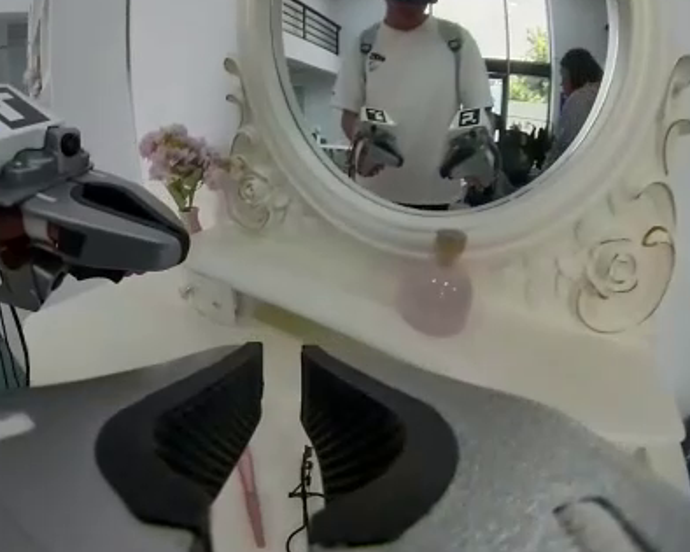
Input: Give the depth of the spot at column 319, row 177 relative to the camera. In m, please. Round it. Tell me briefly.
Output: About 0.33 m from the camera.
Input: Give the depth of the pink bottle at column 438, row 291 relative to the camera. In m, please. Round it. Tell me briefly.
Output: About 0.27 m from the camera.
Input: Give the depth of the spot at column 70, row 32 relative to the camera. In m, please. Round it. Tell me briefly.
Output: About 0.27 m from the camera.
Input: Give the depth of the spot at column 274, row 44 relative to the camera. In m, please. Round it. Tell me briefly.
Output: About 0.30 m from the camera.
Input: Give the depth of the spot at column 282, row 191 relative to the camera. In m, please. Round it. Tell me briefly.
Output: About 0.37 m from the camera.
Input: Give the depth of the spot at column 104, row 113 relative to the camera. In m, please. Round it. Tell me briefly.
Output: About 0.47 m from the camera.
Input: Checking: how far is the spot at column 340, row 267 from my camera right now? In m, please. Round it. Tell me briefly.
Output: Depth: 0.38 m.
